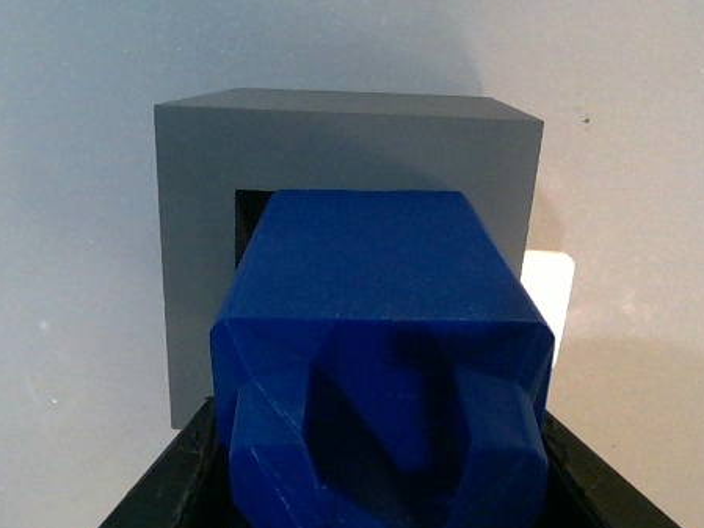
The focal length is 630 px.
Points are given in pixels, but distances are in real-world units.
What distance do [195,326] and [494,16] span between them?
138 mm

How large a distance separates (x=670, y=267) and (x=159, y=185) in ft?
0.590

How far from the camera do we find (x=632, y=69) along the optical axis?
0.208 m

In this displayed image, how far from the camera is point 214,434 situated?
8.5 cm

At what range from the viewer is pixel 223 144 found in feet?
0.470

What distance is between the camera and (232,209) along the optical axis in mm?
148

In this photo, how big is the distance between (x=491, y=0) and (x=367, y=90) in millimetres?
48

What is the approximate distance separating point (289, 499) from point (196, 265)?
0.094m

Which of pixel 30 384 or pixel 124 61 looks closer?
pixel 124 61

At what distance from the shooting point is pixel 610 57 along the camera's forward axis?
208 millimetres

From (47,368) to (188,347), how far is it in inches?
5.06

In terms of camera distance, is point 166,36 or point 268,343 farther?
point 166,36

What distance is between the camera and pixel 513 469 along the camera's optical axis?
2.77 inches

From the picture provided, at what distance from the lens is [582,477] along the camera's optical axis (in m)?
0.080

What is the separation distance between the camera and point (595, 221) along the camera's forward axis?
8.81 inches

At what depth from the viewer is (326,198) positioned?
136 millimetres

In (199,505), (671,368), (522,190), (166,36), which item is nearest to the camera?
(199,505)

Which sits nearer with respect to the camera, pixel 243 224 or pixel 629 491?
pixel 629 491

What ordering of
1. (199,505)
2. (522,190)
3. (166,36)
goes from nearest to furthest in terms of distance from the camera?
(199,505), (522,190), (166,36)

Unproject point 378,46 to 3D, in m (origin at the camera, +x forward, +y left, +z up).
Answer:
(0.210, -0.009, 0.072)

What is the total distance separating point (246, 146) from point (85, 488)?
203mm

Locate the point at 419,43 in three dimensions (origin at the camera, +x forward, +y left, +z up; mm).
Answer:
(209, -22, 73)

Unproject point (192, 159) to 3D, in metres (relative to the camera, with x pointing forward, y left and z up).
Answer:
(0.145, 0.037, 0.024)
